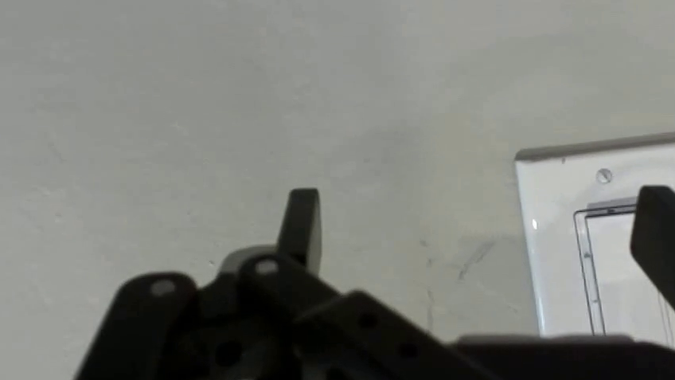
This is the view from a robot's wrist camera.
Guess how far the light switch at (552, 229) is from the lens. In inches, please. 10.8 in
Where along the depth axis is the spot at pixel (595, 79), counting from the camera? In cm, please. 28.4 cm
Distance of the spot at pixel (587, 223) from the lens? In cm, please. 26.9 cm
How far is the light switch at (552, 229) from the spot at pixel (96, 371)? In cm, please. 22.8 cm
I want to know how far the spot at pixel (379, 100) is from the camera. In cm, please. 30.3 cm
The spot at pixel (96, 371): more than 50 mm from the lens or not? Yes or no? yes
